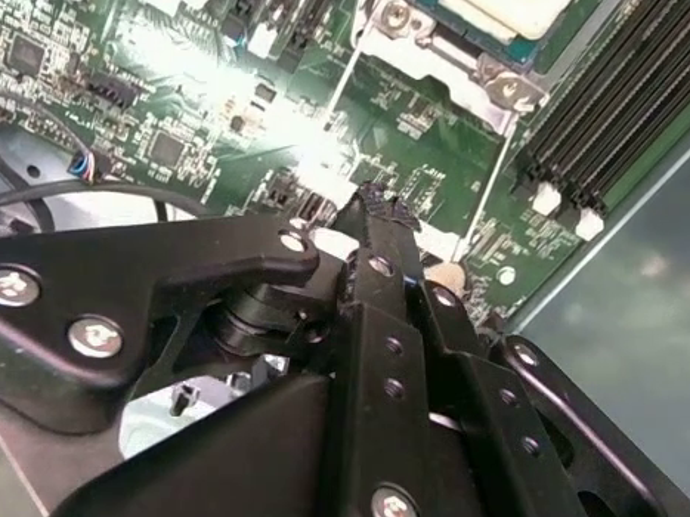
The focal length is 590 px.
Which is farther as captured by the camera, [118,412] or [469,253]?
[469,253]

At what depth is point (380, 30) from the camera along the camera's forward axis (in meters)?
0.193

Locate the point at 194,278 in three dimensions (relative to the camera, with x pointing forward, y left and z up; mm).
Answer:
(90, 23, -3)

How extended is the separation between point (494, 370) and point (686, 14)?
159mm

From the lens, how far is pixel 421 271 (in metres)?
0.138

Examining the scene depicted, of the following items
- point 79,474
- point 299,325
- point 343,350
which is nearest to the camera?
point 79,474

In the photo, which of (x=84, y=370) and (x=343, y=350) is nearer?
(x=84, y=370)

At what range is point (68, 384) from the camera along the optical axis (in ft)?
0.205

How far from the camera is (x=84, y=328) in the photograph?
68 mm

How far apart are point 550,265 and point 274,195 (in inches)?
4.66

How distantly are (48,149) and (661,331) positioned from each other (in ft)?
0.884

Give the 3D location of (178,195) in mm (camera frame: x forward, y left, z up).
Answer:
(228, 65, 25)

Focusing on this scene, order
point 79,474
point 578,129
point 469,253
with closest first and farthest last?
point 79,474 → point 578,129 → point 469,253

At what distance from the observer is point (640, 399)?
11.03 inches

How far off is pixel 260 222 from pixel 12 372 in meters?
0.058

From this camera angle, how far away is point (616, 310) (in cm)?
24.7

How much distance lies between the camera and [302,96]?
21.3cm

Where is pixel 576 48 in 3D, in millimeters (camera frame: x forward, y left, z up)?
(199, -79, 71)

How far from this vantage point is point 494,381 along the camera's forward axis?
0.098 m

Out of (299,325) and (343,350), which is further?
(299,325)

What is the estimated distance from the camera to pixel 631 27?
0.640ft

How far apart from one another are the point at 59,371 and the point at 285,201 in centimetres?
17.7
